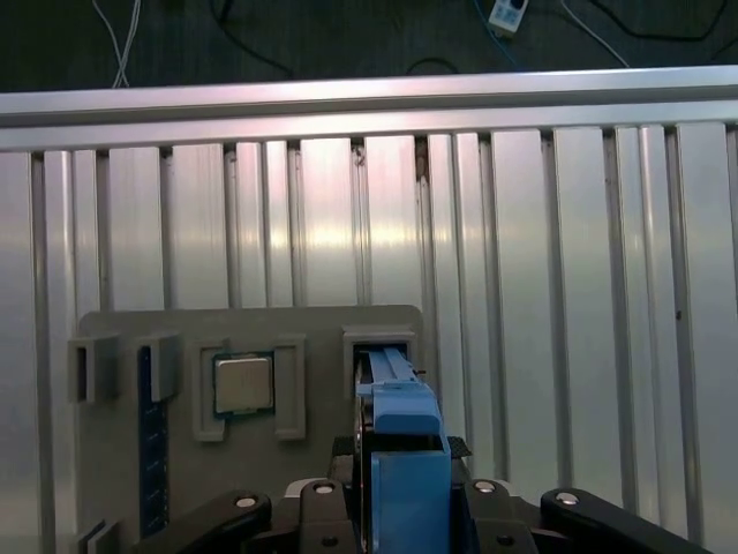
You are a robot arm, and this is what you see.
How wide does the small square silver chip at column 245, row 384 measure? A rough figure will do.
Maybe 32 mm.
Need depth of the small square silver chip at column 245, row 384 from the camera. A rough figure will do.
Depth: 263 mm.
